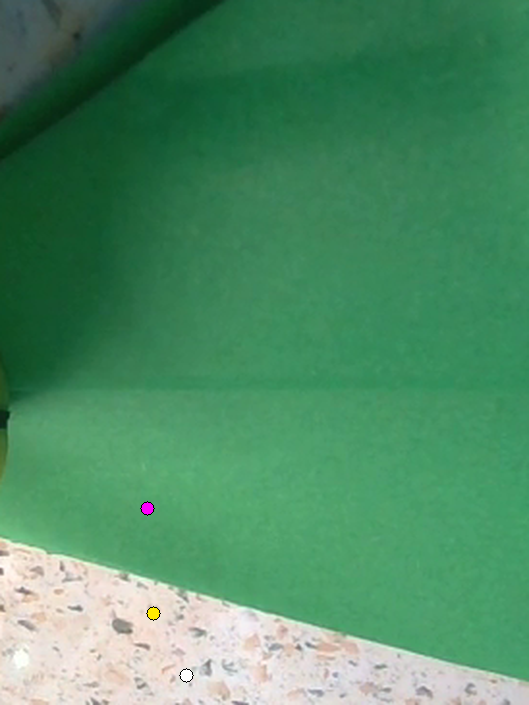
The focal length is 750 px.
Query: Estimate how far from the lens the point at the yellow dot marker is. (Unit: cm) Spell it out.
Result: eleven centimetres
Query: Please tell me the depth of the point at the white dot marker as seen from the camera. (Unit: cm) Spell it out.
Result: twelve centimetres
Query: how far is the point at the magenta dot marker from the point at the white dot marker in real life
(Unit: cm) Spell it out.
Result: four centimetres
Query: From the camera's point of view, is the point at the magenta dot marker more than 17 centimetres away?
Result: nope
